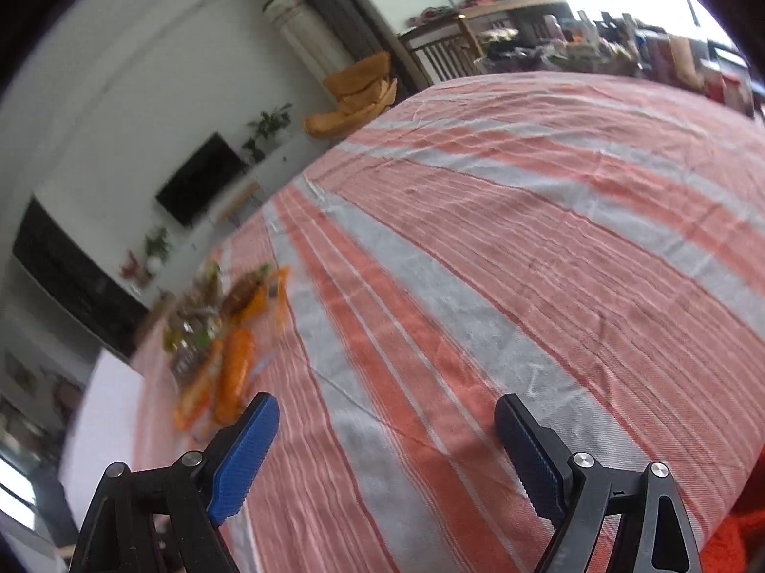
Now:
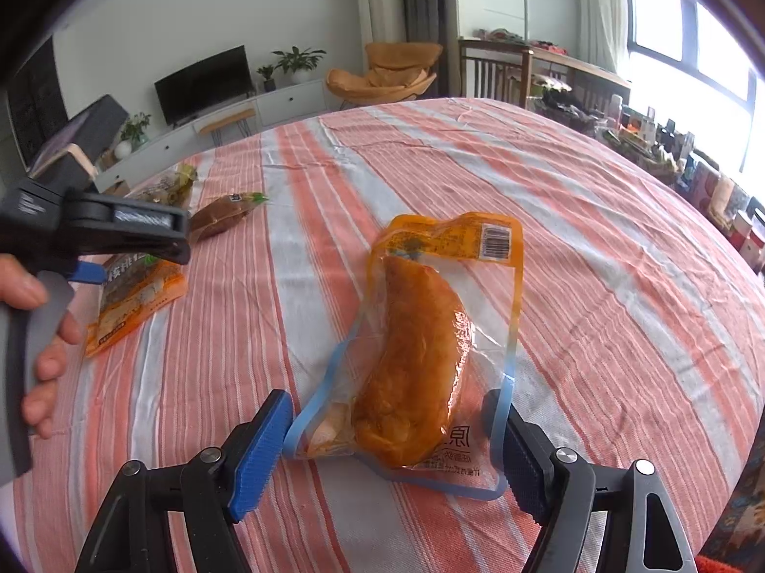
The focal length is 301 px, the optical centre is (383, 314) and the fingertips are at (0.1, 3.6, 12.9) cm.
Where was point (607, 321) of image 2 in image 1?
[567, 239]
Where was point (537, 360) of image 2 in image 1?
[498, 304]
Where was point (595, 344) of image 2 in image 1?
[557, 266]
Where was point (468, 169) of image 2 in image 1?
[425, 163]
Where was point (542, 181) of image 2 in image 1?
[491, 140]
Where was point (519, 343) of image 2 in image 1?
[480, 296]
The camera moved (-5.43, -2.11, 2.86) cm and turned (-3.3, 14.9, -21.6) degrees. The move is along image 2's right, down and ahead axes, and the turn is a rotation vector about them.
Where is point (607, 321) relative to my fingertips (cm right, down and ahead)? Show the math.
Same point in image 1: (567, 239)
Lens distortion: too large to triangulate
Estimated depth ~ 14.0 cm
Right of the camera ~ 13.1 cm
Down from the camera ~ 0.4 cm
From the fingertips = (right, down, depth) - fingertips = (13.1, 0.4, 14.0) - (0.1, 3.6, 12.9) = (13.0, -3.2, 1.1) cm
If I closed now, would that point be between the fingertips? no
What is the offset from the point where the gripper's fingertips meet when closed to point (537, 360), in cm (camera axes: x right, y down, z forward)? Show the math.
Same point in image 1: (498, 304)
Lens distortion: too large to triangulate
Estimated depth ~ 13.1 cm
Right of the camera ~ 7.5 cm
Down from the camera ~ 2.2 cm
From the fingertips = (right, down, depth) - fingertips = (7.5, 2.2, 13.1) - (0.1, 3.6, 12.9) = (7.4, -1.4, 0.2) cm
If I closed now, would that point be between the fingertips? no
